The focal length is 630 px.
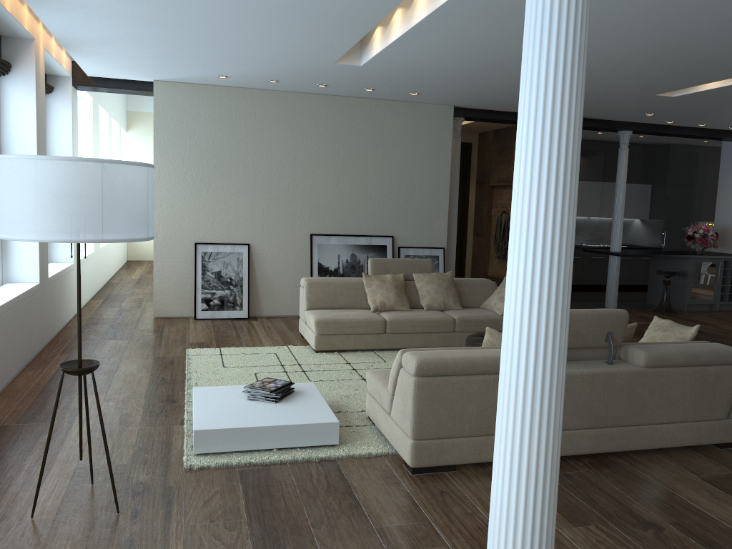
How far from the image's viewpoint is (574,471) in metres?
3.87

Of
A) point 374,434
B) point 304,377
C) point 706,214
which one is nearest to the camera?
point 374,434

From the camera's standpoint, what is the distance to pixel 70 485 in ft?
11.3

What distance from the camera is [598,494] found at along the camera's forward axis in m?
3.57

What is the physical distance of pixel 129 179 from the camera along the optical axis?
288 centimetres

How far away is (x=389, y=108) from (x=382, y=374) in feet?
17.0

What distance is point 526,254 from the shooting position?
5.34 feet

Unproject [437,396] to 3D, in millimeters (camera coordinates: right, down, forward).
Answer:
(418, 709, 3690)

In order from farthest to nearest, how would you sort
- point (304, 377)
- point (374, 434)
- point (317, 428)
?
point (304, 377)
point (374, 434)
point (317, 428)

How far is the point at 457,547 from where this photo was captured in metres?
2.95

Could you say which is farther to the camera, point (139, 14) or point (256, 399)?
point (139, 14)

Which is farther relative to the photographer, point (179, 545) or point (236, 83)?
point (236, 83)

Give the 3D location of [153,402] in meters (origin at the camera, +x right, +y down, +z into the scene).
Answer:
(-1.63, 0.98, 4.86)

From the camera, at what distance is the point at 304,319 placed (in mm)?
7120

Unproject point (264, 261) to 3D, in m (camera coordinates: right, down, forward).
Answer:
(-1.36, -0.17, 8.48)

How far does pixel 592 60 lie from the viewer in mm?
5977

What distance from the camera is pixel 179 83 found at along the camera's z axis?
7940mm

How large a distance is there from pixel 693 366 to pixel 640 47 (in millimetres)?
2857

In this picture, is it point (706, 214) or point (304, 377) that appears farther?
point (706, 214)

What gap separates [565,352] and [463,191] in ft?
35.9

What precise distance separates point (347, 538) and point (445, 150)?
681 cm

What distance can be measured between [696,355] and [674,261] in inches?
285

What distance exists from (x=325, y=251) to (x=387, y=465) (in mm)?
5055
